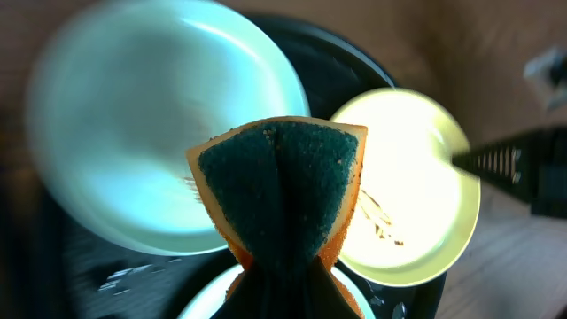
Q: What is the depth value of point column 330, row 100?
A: 0.285 m
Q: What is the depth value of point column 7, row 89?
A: 0.191 m
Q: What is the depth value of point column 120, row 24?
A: 0.195 m
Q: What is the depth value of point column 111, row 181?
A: 0.203 m
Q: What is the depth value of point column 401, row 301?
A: 0.288 m
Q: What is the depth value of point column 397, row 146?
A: 0.298 m
